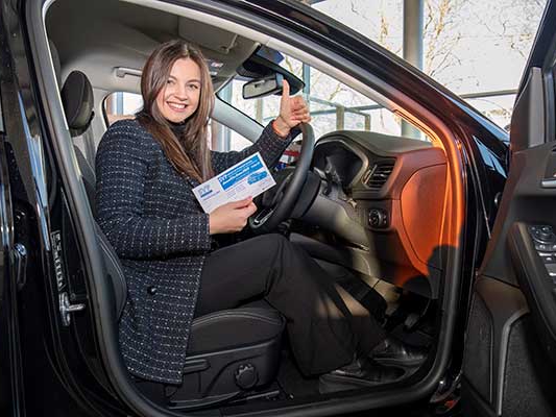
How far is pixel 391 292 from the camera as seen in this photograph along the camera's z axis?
1880 millimetres

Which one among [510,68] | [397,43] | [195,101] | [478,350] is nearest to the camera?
[478,350]

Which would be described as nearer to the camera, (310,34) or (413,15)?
(310,34)

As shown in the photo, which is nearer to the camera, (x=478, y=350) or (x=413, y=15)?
(x=478, y=350)

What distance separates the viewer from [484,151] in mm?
1297

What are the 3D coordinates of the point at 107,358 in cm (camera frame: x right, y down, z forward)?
(-35, 31, 107)

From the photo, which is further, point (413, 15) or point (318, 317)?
point (413, 15)

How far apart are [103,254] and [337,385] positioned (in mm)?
762

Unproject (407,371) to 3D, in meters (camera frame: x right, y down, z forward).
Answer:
(0.37, 0.47, 1.48)

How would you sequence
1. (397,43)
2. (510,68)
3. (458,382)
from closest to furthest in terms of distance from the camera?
(458,382) < (510,68) < (397,43)

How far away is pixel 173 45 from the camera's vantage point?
4.96 feet

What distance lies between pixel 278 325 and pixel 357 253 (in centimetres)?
55

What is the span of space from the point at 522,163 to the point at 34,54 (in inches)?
39.8

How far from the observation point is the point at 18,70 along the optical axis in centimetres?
101

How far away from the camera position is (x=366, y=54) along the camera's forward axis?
1261 mm

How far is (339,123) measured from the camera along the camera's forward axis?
520 cm

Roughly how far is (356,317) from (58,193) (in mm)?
886

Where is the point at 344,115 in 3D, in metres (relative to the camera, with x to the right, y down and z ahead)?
(0.66, -0.93, 5.10)

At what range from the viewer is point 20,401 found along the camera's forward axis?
91 cm

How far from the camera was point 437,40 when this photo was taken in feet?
16.4

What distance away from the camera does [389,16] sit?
5414 millimetres

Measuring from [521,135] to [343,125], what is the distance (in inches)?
163

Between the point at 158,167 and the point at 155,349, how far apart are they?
18.7 inches
